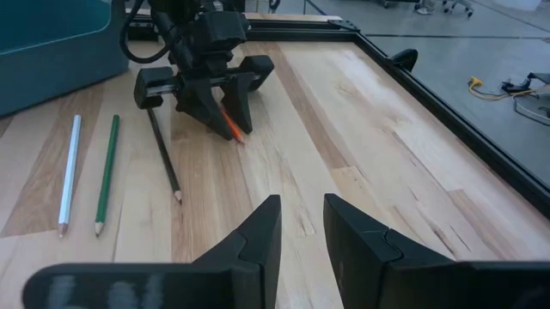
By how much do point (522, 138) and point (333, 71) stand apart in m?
2.407

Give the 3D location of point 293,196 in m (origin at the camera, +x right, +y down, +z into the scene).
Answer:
(0.019, 0.043, 0.299)

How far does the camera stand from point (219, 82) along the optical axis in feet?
1.147

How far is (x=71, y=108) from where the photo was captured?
1.176ft

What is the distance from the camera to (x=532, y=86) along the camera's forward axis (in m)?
2.822

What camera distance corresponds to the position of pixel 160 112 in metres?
0.375

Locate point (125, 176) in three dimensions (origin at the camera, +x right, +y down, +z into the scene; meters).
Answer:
(-0.158, 0.021, 0.290)

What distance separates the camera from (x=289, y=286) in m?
0.229

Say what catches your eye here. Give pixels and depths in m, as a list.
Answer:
- dark pencil [163, 154]: 0.315 m
- green pencil [106, 172]: 0.285 m
- pale pencil [68, 172]: 0.280 m

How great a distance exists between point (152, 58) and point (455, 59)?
145.91 inches

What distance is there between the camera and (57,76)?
34.8 cm

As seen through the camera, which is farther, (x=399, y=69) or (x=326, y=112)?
(x=399, y=69)

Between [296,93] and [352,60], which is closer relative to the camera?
[296,93]

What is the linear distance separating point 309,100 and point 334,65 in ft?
0.509

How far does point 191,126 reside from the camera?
36.1 cm

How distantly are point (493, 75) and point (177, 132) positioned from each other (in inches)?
143.60

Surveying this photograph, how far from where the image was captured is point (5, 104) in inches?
12.59

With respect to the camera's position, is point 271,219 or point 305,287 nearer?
point 271,219
